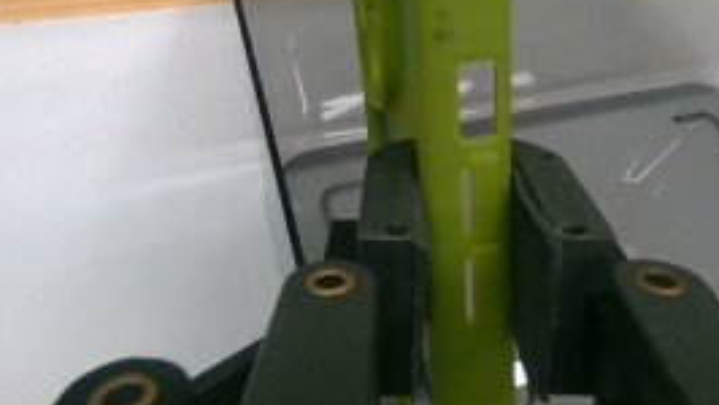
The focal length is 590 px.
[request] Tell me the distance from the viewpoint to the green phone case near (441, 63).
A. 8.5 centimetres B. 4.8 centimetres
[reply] A
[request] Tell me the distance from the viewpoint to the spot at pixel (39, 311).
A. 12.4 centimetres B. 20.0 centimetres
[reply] B
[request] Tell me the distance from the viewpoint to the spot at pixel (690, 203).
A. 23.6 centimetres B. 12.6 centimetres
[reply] A
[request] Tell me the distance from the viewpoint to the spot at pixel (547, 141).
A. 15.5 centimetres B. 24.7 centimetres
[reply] B
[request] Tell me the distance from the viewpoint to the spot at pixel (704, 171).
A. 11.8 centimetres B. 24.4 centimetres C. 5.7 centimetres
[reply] B
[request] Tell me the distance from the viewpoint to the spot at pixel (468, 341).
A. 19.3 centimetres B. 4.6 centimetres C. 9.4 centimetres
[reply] C
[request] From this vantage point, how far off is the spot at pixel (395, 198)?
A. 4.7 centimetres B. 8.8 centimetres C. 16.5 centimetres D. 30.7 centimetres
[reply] B
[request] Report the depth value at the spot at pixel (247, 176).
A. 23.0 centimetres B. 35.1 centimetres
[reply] A
